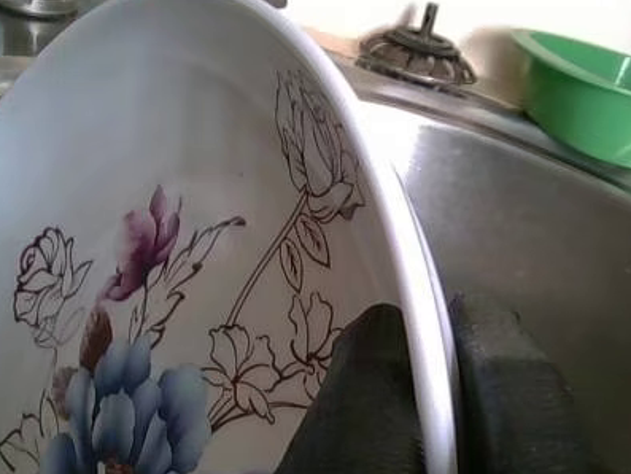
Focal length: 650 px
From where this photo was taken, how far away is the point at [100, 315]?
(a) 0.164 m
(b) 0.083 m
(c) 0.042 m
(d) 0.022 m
a
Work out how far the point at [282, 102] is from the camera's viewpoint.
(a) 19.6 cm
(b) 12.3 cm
b
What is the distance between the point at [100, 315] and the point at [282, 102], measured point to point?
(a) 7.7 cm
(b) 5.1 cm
a
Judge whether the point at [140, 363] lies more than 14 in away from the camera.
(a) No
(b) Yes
a
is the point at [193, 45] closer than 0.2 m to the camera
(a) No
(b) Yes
b
